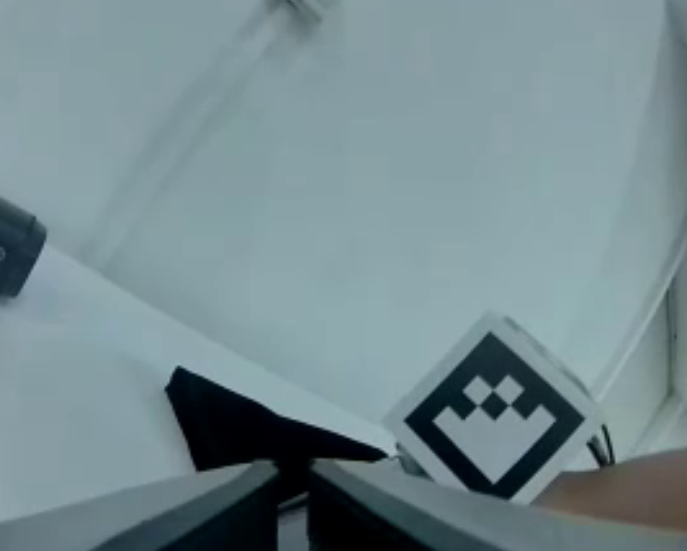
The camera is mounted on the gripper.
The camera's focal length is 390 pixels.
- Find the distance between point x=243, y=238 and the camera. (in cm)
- 57.5 centimeters
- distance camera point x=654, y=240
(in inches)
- 60.5 inches
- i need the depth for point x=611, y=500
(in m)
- 0.147 meters
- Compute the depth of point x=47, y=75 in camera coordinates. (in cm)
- 36.3 centimeters
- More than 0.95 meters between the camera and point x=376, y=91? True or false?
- False
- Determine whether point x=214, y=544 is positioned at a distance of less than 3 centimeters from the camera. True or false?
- False
